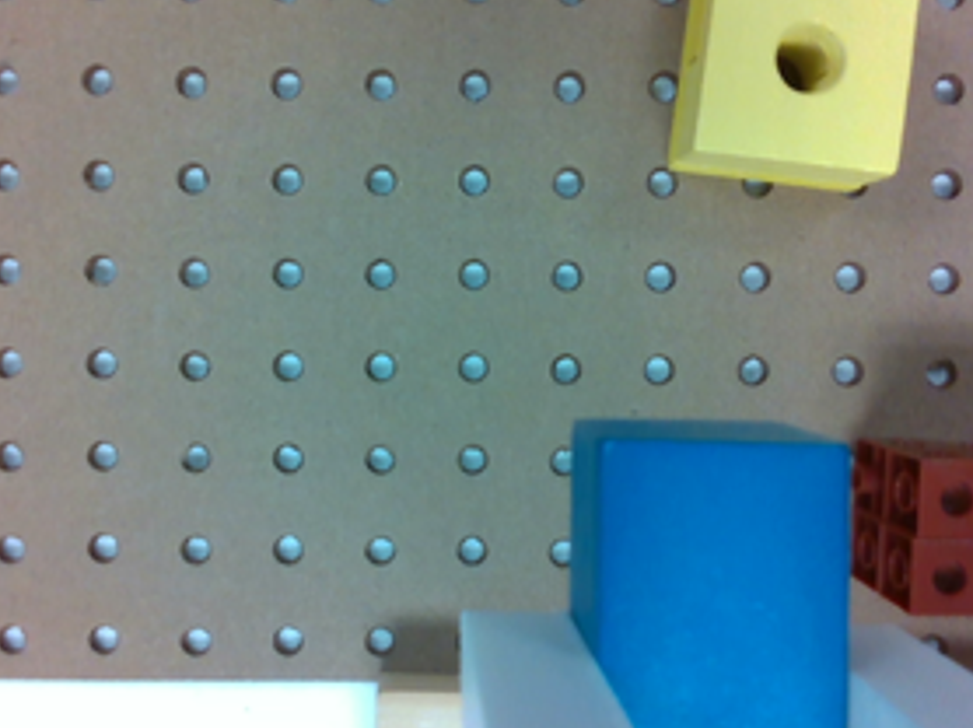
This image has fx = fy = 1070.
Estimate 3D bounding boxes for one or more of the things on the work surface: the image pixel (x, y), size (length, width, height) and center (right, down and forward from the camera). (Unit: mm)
red block: [869, 460], [18, 4, 15], [100, 30, 291] mm

